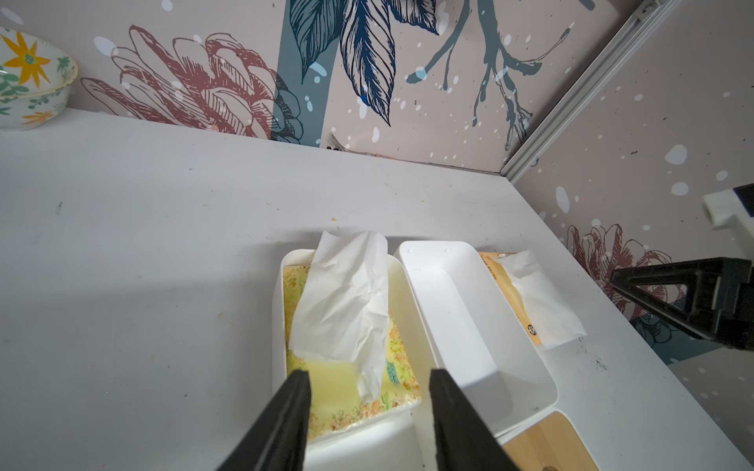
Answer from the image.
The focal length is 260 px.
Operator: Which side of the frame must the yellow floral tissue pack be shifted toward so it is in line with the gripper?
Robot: right
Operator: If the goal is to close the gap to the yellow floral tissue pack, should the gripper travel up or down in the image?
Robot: down
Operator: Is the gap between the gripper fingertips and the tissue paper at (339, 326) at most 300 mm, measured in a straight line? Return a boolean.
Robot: true
